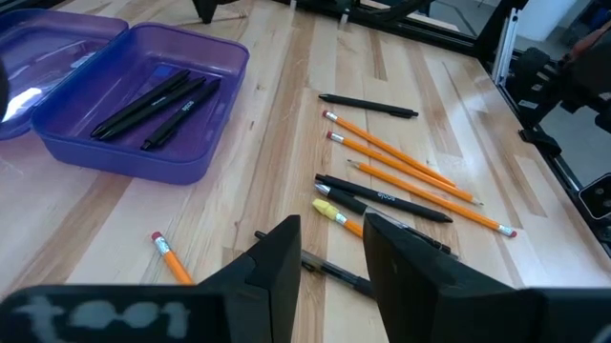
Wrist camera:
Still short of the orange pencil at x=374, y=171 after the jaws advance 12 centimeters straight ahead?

yes

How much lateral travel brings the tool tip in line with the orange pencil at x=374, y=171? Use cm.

6.1 right

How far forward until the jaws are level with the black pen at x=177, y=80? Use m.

0.267

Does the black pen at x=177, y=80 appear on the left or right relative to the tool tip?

left

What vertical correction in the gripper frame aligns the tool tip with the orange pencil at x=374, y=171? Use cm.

5.5 down

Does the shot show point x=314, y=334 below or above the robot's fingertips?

below

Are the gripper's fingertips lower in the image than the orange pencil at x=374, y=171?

yes

